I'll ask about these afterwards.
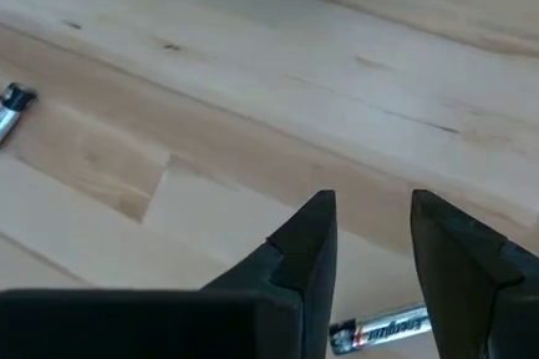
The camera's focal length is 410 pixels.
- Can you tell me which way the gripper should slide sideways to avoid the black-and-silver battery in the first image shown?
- right
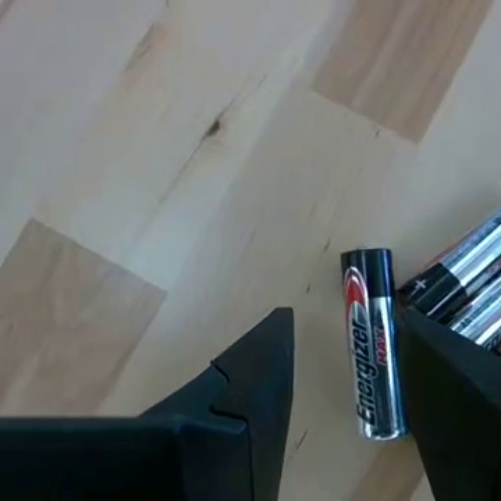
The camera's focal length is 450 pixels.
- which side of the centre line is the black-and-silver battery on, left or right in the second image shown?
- right
